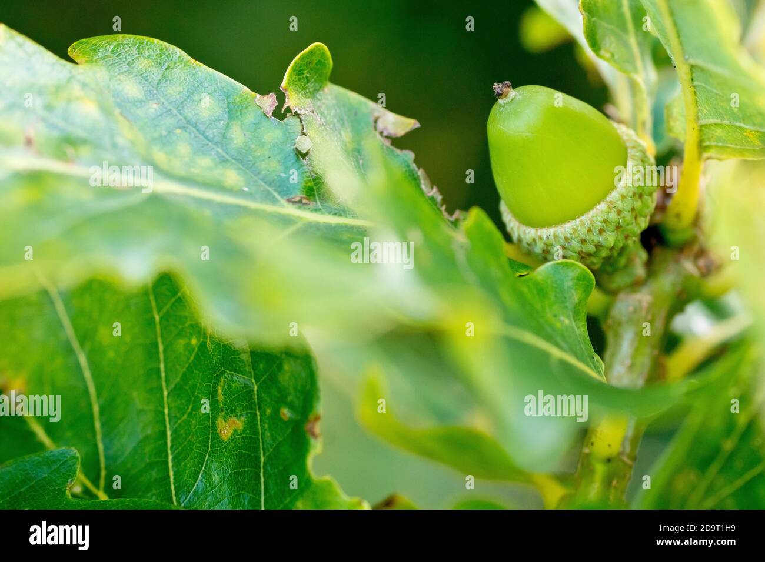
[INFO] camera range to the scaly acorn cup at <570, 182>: 4 inches
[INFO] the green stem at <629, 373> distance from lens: 4 inches
